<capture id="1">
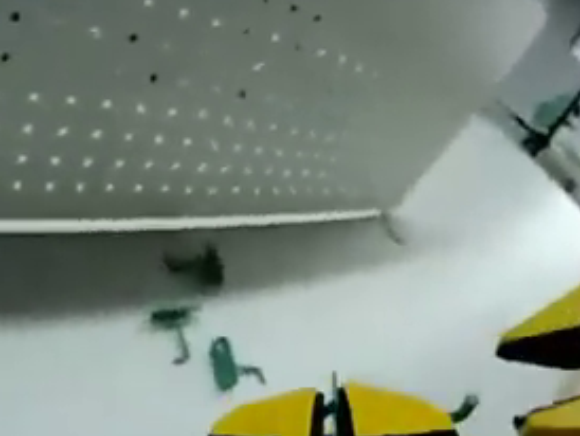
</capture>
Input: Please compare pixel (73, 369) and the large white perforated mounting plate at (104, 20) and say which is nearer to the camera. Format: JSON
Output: {"estimate": "large white perforated mounting plate at (104, 20)"}
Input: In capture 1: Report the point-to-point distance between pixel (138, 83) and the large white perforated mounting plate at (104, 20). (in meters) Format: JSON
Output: {"estimate_m": 0.06}
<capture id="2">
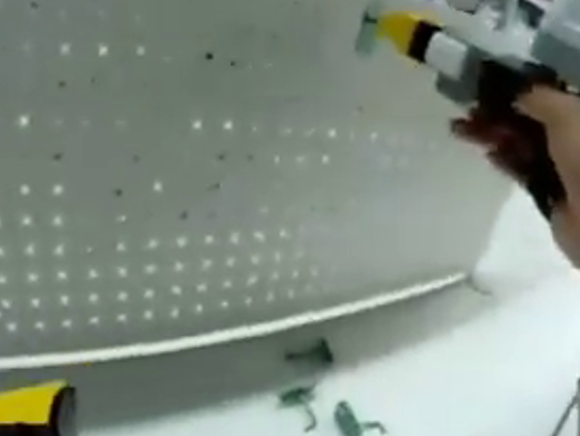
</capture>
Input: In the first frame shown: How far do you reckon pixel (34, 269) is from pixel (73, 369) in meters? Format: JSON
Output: {"estimate_m": 0.08}
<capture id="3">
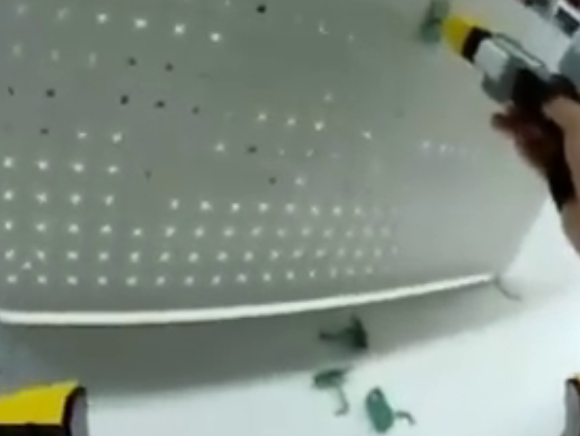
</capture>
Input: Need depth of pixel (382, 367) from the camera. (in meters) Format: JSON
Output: {"estimate_m": 0.43}
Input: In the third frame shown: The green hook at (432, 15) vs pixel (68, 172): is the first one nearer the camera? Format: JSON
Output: {"estimate": false}
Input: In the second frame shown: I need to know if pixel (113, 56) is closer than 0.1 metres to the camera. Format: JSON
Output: {"estimate": false}
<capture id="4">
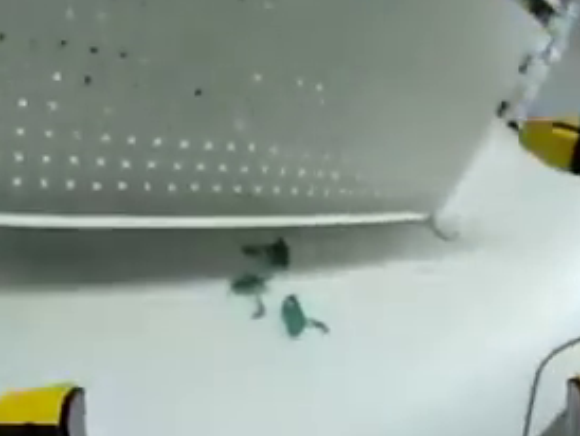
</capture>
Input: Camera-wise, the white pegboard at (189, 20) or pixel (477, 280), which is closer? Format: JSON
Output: {"estimate": "white pegboard at (189, 20)"}
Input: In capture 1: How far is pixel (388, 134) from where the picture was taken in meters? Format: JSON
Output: {"estimate_m": 0.49}
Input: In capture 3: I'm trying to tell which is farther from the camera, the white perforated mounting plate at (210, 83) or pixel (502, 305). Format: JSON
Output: {"estimate": "pixel (502, 305)"}
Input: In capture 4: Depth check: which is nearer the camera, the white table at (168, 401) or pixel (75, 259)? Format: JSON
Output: {"estimate": "white table at (168, 401)"}
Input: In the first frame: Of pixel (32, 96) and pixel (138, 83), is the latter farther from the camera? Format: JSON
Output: {"estimate": true}
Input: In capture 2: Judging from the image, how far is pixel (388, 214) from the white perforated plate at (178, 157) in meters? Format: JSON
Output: {"estimate_m": 0.26}
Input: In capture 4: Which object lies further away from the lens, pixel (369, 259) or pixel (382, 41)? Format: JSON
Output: {"estimate": "pixel (369, 259)"}
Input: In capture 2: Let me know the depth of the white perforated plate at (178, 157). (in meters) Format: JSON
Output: {"estimate_m": 0.33}
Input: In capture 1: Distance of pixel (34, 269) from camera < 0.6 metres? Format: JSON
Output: {"estimate": true}
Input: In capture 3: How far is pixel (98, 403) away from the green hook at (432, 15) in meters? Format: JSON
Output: {"estimate_m": 0.41}
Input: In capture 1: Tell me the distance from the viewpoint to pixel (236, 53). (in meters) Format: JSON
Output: {"estimate_m": 0.30}
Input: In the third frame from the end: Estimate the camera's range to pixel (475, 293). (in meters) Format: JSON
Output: {"estimate_m": 0.64}
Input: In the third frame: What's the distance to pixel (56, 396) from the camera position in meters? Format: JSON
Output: {"estimate_m": 0.10}
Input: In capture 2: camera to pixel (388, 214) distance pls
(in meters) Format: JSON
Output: {"estimate_m": 0.49}
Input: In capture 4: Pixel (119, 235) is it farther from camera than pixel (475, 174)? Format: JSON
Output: {"estimate": false}
